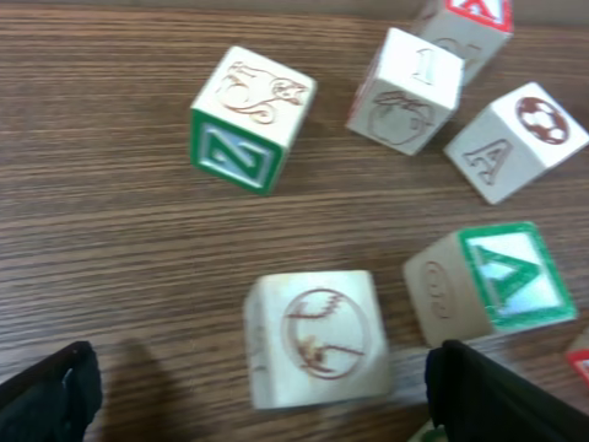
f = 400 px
> After turning the printed photo 360 degrees, which side of the green-faced cube at column 250, row 106 is the plain whitish cube at column 523, row 135 on, right or left?
Right
> Would you need to add to the plain whitish cube at column 523, row 135's x-coordinate to reach the centre's x?
No
> If we keep only the pixel columns to the right of the stray cube at column 313, row 324's center, is the pale cube at column 466, row 25's center kept?
Yes
> So that the arms' paths don't cross, which object should the right-hand arm in the image handle, the pale cube at column 466, row 25 or the green-faced cube at column 250, row 106?
The pale cube
